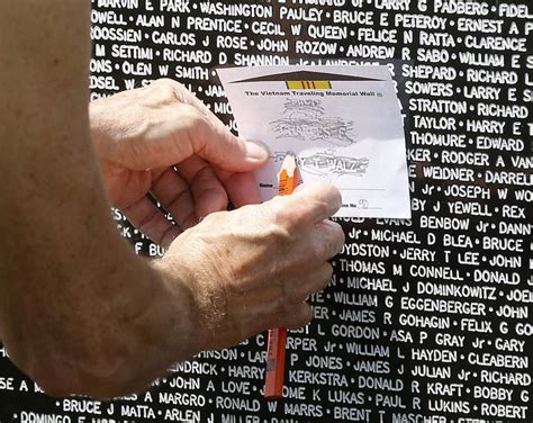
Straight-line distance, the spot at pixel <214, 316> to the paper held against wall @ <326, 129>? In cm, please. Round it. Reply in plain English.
Measured point to point, the spot at pixel <214, 316> and the paper held against wall @ <326, 129> are 17 centimetres apart.
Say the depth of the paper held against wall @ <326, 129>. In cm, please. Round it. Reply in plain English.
Looking through the camera, the paper held against wall @ <326, 129> is about 106 centimetres away.
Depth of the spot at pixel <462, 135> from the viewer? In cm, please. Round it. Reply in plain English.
Looking through the camera, the spot at pixel <462, 135> is about 105 centimetres away.
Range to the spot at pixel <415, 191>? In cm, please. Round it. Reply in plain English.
From the lens, the spot at pixel <415, 191> is about 106 centimetres away.
